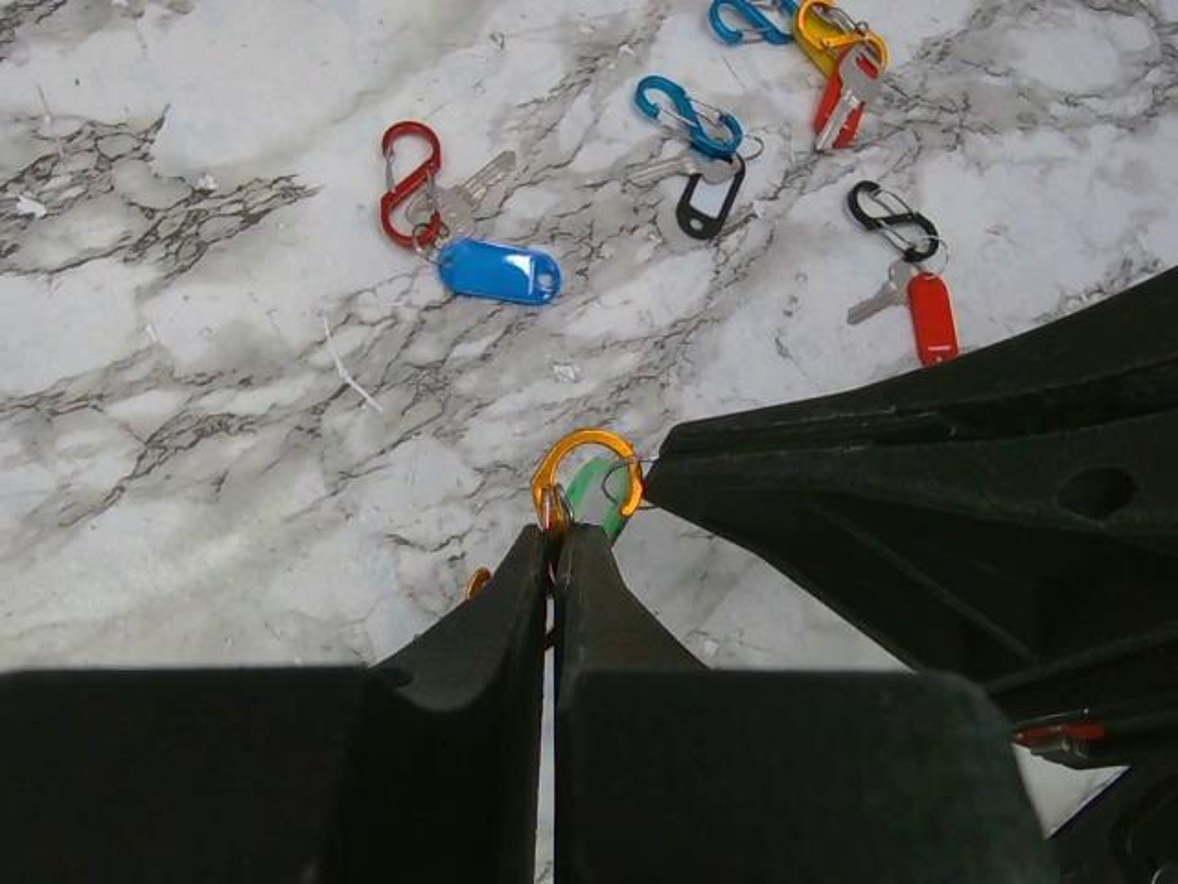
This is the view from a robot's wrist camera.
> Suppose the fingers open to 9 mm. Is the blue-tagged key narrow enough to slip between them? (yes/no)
no
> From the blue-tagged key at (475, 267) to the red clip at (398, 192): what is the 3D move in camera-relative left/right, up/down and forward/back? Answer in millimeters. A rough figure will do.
28 left, then 27 up, then 6 back
